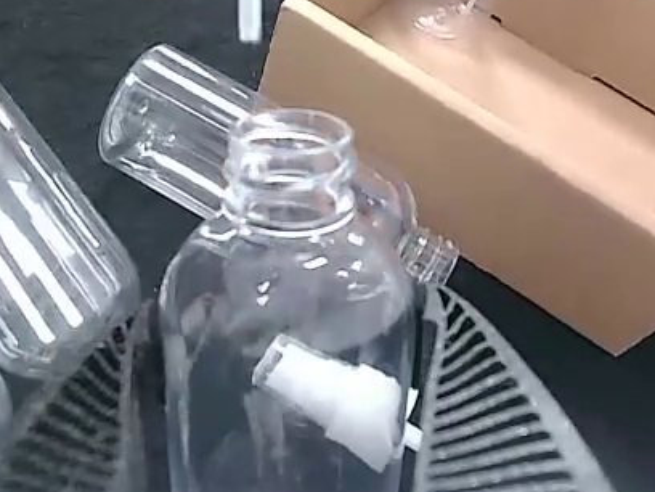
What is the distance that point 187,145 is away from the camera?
0.727 ft

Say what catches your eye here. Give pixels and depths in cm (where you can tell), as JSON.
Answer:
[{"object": "open clear bottle", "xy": [291, 200]}, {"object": "cardboard box", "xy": [551, 111], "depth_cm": 32.1}]

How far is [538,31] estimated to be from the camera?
1.117 ft

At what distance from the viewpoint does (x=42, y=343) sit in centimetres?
17.6

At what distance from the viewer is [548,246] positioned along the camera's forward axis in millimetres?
241

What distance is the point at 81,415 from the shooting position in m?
0.100

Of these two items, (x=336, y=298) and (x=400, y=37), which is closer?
(x=336, y=298)

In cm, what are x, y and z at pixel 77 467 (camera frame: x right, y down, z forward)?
(-3.1, 2.8, 9.2)

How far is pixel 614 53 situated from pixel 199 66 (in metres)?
0.202

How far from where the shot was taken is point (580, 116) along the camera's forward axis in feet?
1.067

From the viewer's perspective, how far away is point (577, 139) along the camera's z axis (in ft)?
1.035

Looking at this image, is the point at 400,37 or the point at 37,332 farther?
the point at 400,37

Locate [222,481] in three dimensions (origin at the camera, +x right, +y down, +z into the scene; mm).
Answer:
(-17, 38, 121)

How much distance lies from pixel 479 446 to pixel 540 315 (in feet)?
0.559

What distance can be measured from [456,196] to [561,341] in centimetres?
5.9

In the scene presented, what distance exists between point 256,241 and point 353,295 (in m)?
0.017

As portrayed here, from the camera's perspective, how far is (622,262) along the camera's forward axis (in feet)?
0.760
